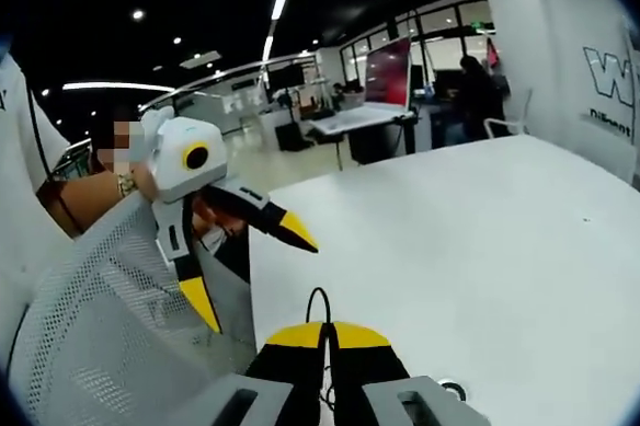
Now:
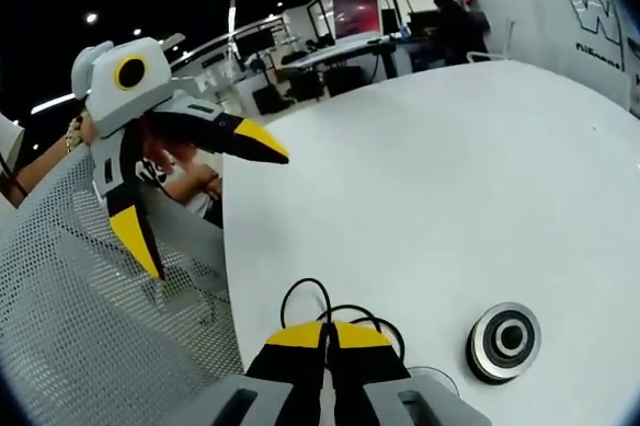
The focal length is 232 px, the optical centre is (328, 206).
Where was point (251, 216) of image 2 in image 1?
[276, 276]
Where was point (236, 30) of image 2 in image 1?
[269, 59]
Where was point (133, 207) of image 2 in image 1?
[200, 272]
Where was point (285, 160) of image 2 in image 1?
[315, 250]
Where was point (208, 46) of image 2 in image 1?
[241, 70]
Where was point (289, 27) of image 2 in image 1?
[321, 68]
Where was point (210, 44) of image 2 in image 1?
[243, 68]
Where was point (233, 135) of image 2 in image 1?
[278, 225]
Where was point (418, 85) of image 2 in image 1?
[431, 165]
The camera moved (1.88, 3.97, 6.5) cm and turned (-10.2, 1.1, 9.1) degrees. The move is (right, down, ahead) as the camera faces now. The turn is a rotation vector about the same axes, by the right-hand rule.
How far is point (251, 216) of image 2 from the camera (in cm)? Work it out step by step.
Match in image 1: (276, 276)
Lens distortion: small
With the camera's turn undone = (276, 276) rotated by (10.2, -1.1, -9.1) degrees = (282, 240)
Disparity in x = 282 − 251 = 31 px
Pixels from centre = 282 − 328 = -46 px
Depth = (focal length × move right − pixels from centre × move ahead) ÷ disparity = (232 × 1.88 − (-46) × 6.5) ÷ 31 = (436.16 − (-299)) ÷ 31 = 735.16 ÷ 31 = 23.7 cm
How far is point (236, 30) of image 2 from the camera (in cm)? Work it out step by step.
Match in image 1: (269, 59)
Lens distortion: too large to triangulate
Depth ≈ 363.0 cm
